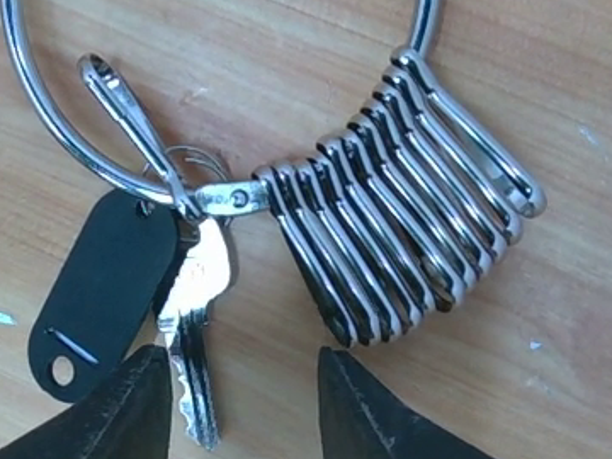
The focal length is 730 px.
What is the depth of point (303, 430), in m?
0.156
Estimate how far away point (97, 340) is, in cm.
15.3
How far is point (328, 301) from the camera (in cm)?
14.4
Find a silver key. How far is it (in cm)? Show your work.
Position in the image: (204, 276)
Endpoints: (183, 418), (203, 220)
Apparent size = √((203 - 183)² + (418 - 220)²) = 199 px
Real size ≈ 4.4 cm
Depth = focal length × real size / apparent size = 730 × 4.4 / 199 = 16.1 cm
